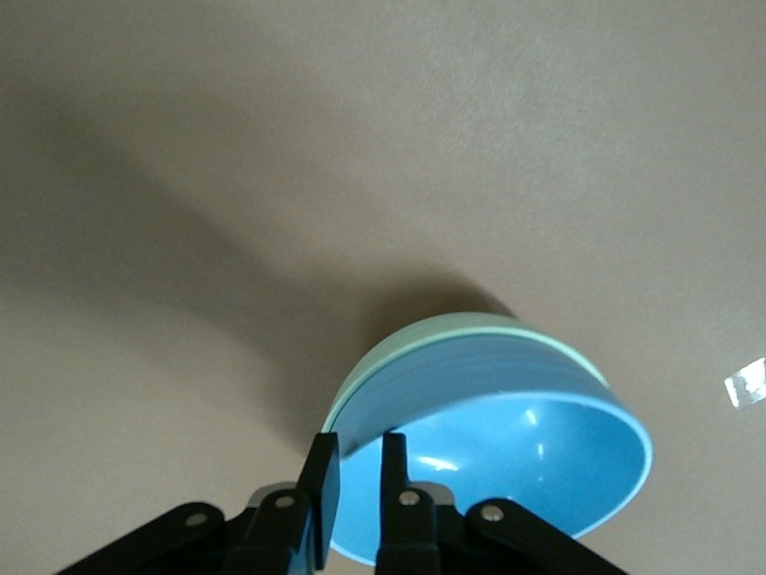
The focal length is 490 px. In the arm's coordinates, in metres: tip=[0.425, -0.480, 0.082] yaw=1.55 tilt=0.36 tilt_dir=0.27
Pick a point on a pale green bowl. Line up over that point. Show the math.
Pale green bowl: at (454, 333)
Spot straight below the gripper: (353, 379)
Offset right in the image: about 0.039 m
Offset up in the image: about 0.027 m
Image right, in the arm's axes = (cos(yaw), sin(yaw)) = (cos(1.55), sin(1.55)) = (0.021, 1.000)
Image up, in the arm's axes = (-sin(yaw), cos(yaw)) = (-1.000, 0.021)
Move = offset right * image right + offset up * image up = 0.039 * (0.021, 1.000) + 0.027 * (-1.000, 0.021) = (-0.026, 0.040) m
New position = tip + move = (0.425, -0.480) + (-0.026, 0.040) = (0.399, -0.440) m
Length of the move = sqrt((-0.026)^2 + 0.040^2) = 0.048 m
Lined up to begin with (within 0.02 m)? 0.048 >= 0.02, so no
